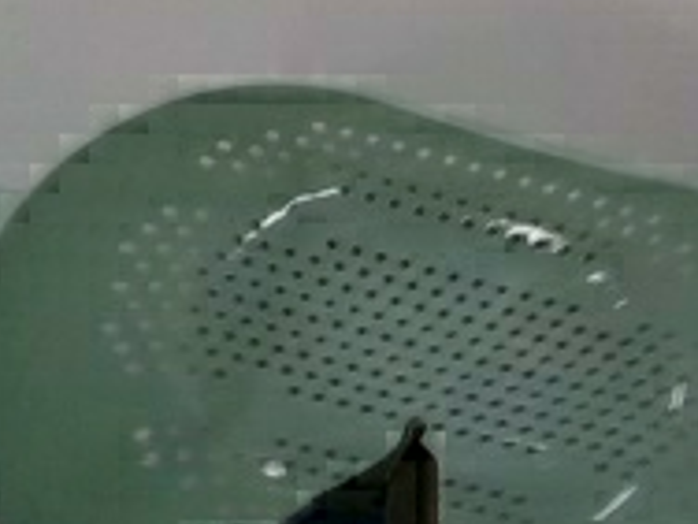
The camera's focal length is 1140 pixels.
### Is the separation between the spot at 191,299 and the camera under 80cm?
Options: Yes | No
Yes

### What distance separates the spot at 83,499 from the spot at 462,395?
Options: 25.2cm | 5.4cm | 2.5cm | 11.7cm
11.7cm

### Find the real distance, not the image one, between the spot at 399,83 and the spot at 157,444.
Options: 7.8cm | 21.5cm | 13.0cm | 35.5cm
13.0cm

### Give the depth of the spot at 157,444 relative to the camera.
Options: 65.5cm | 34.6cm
34.6cm

